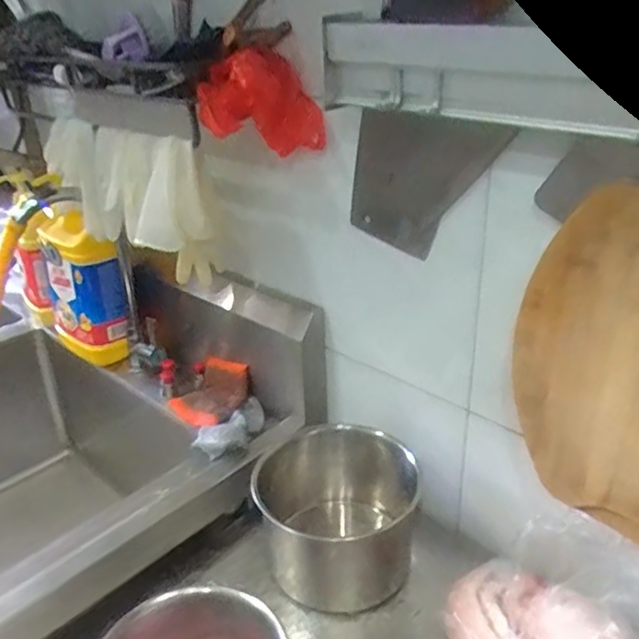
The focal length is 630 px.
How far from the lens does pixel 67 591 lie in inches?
23.57

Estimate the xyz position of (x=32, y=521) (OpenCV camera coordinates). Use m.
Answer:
(-0.496, 0.350, 1.088)

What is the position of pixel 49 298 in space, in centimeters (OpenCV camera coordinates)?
(-44.7, -3.4, 104.0)

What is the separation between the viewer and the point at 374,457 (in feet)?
2.33

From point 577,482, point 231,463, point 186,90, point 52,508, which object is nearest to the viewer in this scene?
point 577,482

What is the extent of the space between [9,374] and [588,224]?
103.4 cm

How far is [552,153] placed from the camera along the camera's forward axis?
1.607 feet

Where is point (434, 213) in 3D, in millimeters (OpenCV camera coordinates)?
(105, -97, 575)

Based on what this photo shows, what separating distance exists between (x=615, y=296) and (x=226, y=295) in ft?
1.68

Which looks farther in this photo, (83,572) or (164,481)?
(164,481)

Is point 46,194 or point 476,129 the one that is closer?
point 476,129

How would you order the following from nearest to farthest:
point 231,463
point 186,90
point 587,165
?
point 587,165 < point 186,90 < point 231,463

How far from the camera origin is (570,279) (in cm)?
45.6

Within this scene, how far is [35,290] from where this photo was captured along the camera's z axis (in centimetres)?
109.0

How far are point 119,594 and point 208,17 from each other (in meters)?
0.65

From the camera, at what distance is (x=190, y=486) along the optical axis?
2.293ft

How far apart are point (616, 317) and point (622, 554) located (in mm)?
238

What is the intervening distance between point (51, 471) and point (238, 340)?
1.574ft

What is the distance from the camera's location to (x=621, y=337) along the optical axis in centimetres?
44.0

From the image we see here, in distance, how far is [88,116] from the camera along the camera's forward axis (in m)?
0.73

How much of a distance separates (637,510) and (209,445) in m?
0.46

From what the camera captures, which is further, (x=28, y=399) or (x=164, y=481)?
(x=28, y=399)

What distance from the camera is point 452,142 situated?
51.8cm
